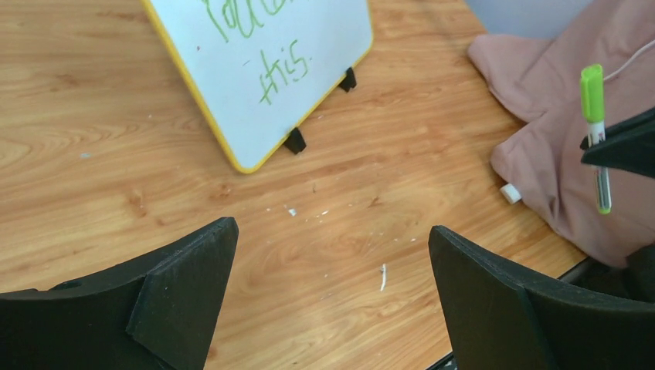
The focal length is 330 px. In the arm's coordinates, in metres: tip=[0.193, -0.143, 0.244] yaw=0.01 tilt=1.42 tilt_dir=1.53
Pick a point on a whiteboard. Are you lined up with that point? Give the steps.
Whiteboard: pixel (327, 34)
Spot straight below the gripper: (261, 316)
Gap right in the image ~ 0.029 m
Gap up in the image ~ 0.346 m
Image right, in the arm's axes = (cos(yaw), sin(yaw)) = (cos(0.01), sin(0.01)) = (1.000, 0.010)
Image up, in the arm's axes = (-sin(yaw), cos(yaw)) = (-0.010, 1.000)
Move = gap right * image right + gap up * image up = 0.029 * (1.000, 0.010) + 0.346 * (-0.010, 1.000) = (0.026, 0.346) m
New position = tip + move = (0.193, -0.143) + (0.026, 0.346) = (0.219, 0.203) m
Distance to move = sqrt(0.026**2 + 0.346**2) = 0.347 m
Lined up (within 0.02 m)? 0.347 >= 0.02, so no
